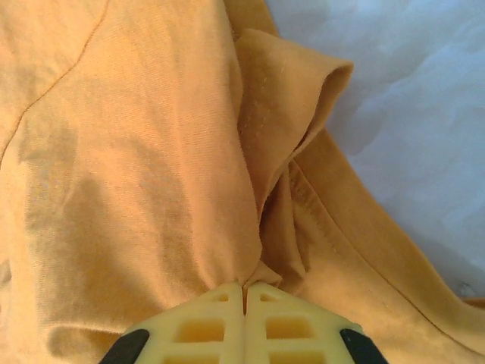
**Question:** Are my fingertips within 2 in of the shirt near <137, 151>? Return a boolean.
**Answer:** False

